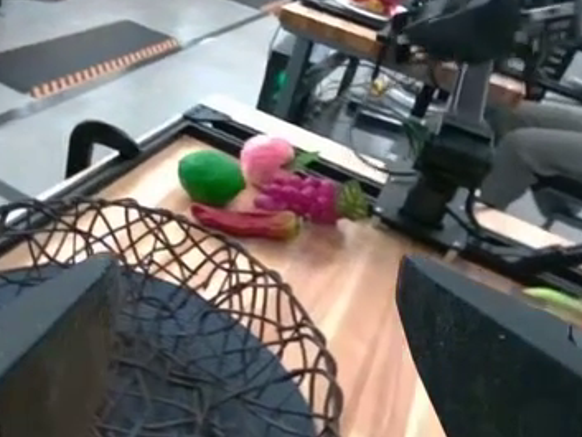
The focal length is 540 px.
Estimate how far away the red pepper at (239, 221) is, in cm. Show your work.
Actual span ≈ 12.5 cm
Endpoints: (195, 218), (297, 227)
Span in the image = √((297 - 195)² + (227 - 218)²) = 102 px
Depth = focal length × actual span / span in the image = 540 × 12.5 / 102 = 66.2 cm
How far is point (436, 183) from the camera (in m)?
0.701
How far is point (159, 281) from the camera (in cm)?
54.2
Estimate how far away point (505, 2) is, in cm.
52.6
